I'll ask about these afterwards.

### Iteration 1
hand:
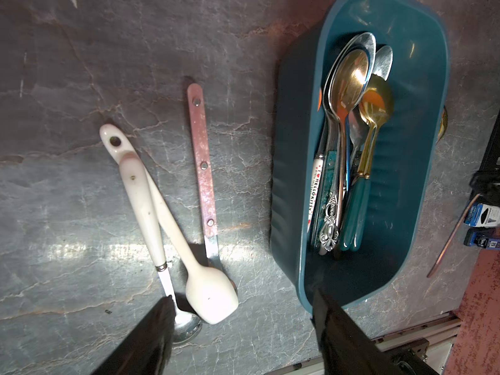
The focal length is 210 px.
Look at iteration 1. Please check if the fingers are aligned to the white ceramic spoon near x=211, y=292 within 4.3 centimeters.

No


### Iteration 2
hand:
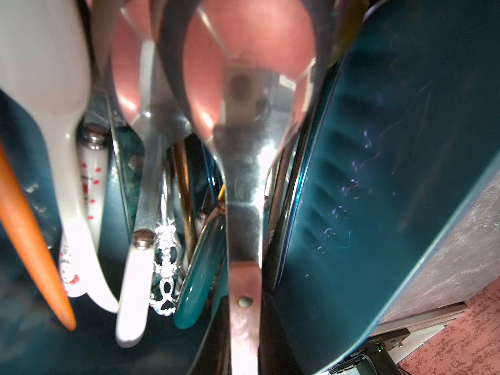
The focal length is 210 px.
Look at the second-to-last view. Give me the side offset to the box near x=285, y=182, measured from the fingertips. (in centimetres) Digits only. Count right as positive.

+3.4

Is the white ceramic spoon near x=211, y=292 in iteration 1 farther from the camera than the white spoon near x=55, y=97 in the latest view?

Yes

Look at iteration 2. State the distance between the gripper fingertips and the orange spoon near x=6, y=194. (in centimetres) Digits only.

9.8

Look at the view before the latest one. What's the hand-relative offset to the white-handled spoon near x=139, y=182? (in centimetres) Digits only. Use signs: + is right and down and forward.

(-7.3, -2.4, +7.0)

